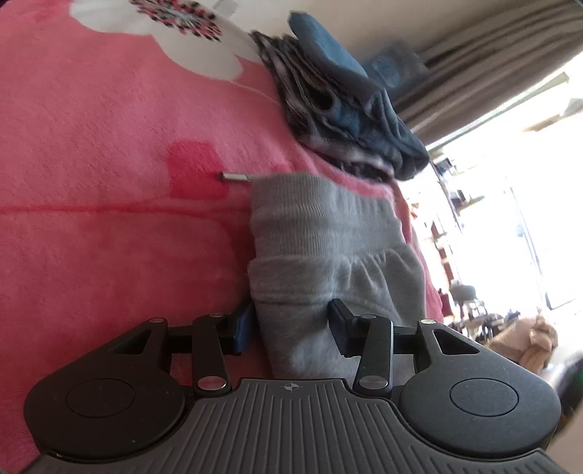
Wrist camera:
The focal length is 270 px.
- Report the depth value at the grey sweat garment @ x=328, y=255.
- roughly 134 millimeters
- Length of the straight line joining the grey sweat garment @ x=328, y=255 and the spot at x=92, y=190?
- roughly 121 millimeters
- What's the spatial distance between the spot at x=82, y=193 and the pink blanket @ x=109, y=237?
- roughly 26 millimeters
